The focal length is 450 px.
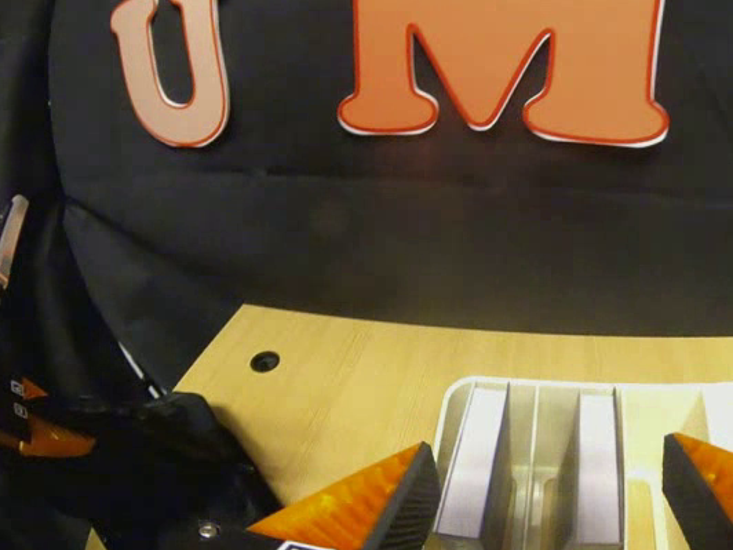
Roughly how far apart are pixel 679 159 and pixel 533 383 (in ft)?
1.080

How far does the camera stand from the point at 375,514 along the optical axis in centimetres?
10.6

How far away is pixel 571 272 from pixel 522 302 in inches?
4.05

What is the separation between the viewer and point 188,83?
56.9 centimetres

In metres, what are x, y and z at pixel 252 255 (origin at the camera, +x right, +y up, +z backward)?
(-0.209, 0.036, -0.791)

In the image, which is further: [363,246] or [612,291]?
[363,246]

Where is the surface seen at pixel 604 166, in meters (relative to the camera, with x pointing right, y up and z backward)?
(0.262, 0.142, -0.437)

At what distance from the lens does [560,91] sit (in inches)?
15.46

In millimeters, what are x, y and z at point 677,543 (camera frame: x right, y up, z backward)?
(291, -346, -312)

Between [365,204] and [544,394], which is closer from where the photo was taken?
[544,394]

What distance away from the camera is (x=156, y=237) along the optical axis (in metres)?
0.869

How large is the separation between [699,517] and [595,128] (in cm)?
44.7

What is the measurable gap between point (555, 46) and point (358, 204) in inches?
13.66

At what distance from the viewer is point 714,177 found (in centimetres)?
38.3

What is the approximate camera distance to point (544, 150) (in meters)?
0.454

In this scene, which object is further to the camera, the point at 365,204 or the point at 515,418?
the point at 365,204

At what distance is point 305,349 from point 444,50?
57.4cm

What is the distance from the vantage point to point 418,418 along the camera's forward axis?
0.592 meters

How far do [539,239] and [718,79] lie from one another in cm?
32.3

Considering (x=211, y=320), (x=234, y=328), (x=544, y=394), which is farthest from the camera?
(x=211, y=320)

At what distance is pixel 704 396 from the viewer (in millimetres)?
319

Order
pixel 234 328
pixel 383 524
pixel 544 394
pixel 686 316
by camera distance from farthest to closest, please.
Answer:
pixel 234 328 > pixel 686 316 > pixel 544 394 > pixel 383 524

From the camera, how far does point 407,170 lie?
0.542 metres
